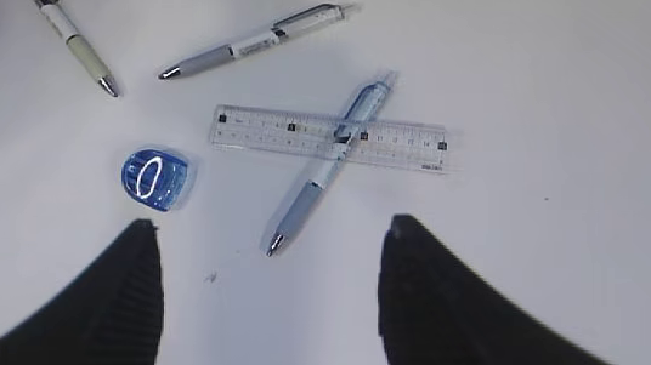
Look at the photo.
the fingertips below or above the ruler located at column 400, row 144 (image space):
below
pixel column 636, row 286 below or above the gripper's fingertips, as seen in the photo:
below
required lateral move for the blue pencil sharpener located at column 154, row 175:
left
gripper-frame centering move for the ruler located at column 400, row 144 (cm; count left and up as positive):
-9.3, -11.1
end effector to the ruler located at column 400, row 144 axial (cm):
24.6
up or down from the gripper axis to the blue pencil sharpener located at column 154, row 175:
down
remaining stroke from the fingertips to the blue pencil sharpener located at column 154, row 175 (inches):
9.5
